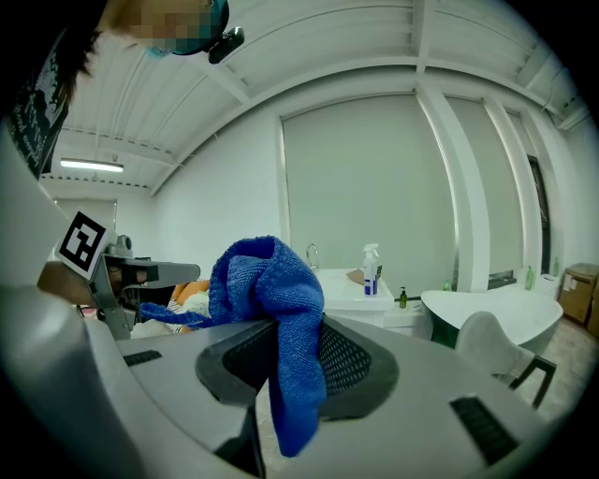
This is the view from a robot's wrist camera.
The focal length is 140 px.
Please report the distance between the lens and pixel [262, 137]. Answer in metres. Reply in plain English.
Looks like 1.28m.
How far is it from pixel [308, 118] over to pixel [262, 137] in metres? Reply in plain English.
~0.54m
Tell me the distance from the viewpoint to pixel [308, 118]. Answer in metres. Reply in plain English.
Somewhere near 1.23m.
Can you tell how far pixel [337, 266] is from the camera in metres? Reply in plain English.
1.22m.
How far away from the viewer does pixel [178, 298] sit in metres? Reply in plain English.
Depth: 1.49m.
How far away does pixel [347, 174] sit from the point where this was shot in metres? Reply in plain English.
1.14m from the camera.
